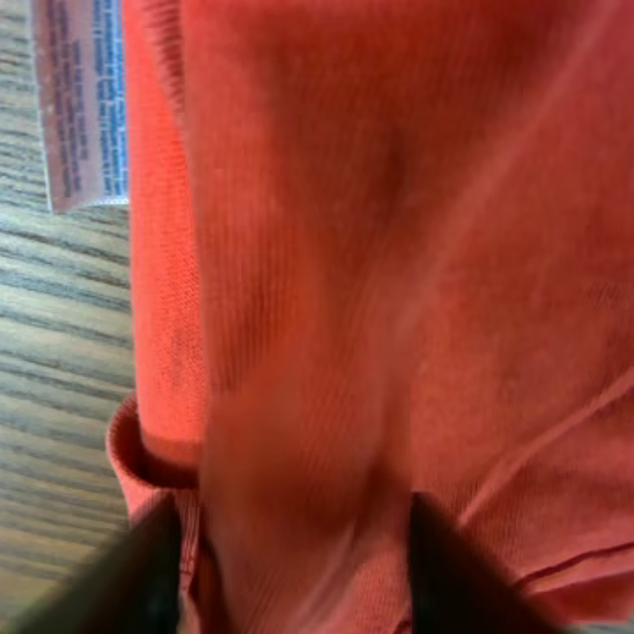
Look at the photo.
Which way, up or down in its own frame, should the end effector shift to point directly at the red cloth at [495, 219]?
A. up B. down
A
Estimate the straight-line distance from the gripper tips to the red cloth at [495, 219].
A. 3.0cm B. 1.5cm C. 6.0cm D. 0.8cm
C
